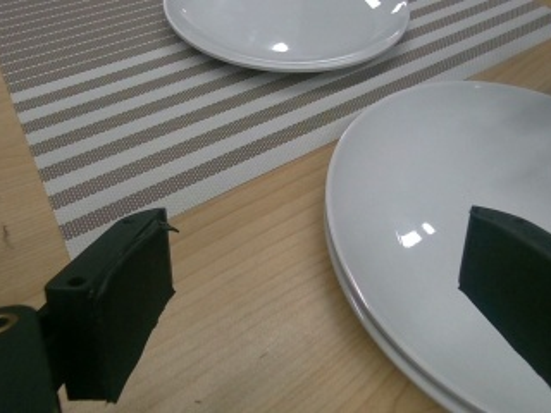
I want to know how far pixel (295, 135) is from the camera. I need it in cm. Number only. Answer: 24.0
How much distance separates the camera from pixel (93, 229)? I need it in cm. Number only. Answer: 19.6
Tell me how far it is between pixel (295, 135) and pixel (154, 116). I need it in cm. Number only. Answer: 9.4
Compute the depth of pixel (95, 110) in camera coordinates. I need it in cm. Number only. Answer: 24.7
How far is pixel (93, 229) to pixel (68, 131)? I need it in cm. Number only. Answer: 8.0
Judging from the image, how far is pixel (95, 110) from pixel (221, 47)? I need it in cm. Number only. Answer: 9.6
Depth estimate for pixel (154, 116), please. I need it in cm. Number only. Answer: 24.6
